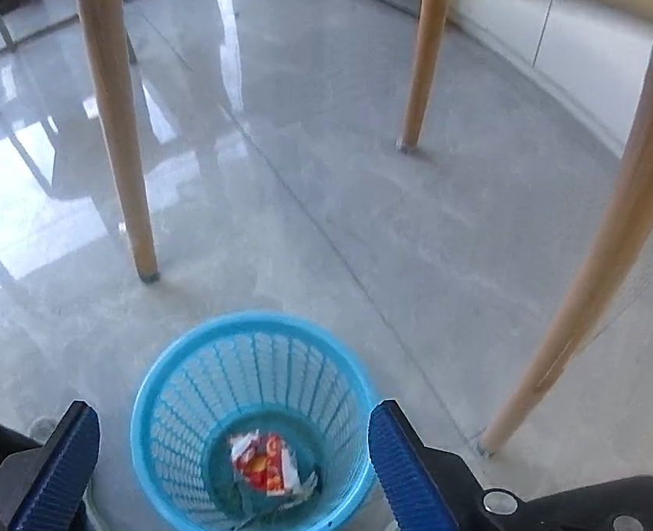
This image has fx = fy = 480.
Which is farther away in this picture, the red wrapper @ [264, 460] or the tiled floor @ [315, 199]?
The tiled floor lies farther out.
Looking at this photo, is point [8, 72] or point [442, 144] farther from where the picture was taken?
Point [8, 72] is further.
How distant is the red wrapper @ [264, 460] from the tiled floor @ [315, 199]? Roughly is fine.
I'd say 54 centimeters.
